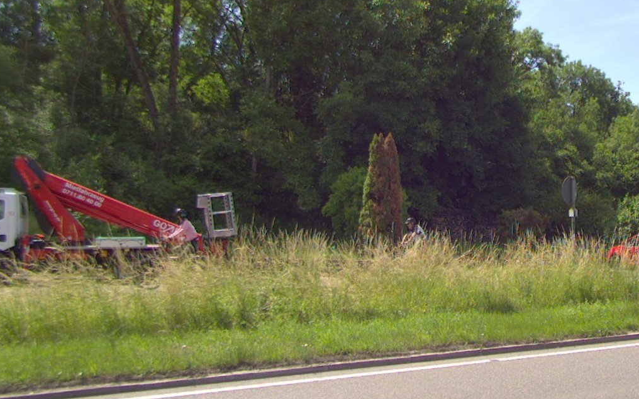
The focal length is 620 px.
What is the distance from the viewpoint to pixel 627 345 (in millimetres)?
7420

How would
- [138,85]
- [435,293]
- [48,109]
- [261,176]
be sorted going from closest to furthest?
1. [435,293]
2. [261,176]
3. [48,109]
4. [138,85]

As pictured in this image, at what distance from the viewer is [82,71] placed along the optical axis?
116 feet

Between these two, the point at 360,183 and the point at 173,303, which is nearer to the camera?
the point at 173,303

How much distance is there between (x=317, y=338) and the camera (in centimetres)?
720

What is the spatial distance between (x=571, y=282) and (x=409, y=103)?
70.7 ft

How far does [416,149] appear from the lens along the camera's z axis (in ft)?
104

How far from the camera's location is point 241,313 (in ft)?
27.8

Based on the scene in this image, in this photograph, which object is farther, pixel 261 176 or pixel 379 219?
pixel 261 176

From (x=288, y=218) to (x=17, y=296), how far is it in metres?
24.9

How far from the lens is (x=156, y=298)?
8541 millimetres

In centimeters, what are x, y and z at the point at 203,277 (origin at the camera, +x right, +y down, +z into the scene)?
(-153, 102, 873)

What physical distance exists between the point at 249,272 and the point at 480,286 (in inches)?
147

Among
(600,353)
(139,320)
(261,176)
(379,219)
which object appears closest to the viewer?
(600,353)

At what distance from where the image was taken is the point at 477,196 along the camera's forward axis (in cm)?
3445

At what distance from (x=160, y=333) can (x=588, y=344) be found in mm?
5317

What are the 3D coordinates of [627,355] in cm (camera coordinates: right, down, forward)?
(367, 179, 686)

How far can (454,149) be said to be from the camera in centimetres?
3212

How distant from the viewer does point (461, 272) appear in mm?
10509

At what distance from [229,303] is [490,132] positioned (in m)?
28.4

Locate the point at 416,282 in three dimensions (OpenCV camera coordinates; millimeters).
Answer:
(1612, 1330, 10203)

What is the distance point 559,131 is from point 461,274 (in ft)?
168

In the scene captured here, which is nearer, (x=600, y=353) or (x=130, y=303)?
(x=600, y=353)
